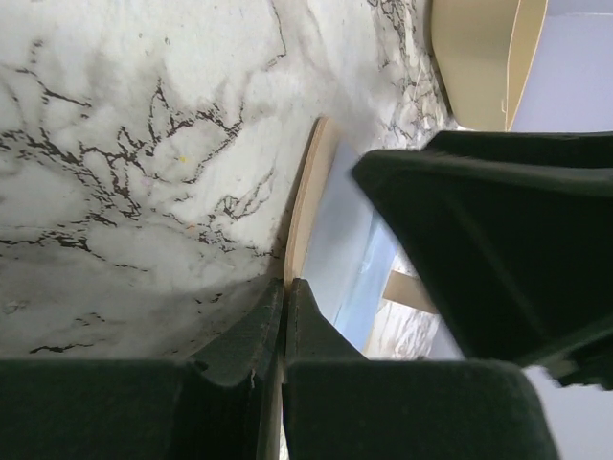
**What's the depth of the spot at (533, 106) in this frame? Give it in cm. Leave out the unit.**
75.9

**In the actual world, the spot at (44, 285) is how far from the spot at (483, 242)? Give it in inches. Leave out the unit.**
4.4

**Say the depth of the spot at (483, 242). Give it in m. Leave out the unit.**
0.122

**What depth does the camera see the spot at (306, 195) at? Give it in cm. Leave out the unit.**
15.2

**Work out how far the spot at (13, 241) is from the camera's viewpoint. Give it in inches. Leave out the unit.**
2.8

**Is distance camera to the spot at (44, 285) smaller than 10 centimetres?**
Yes.

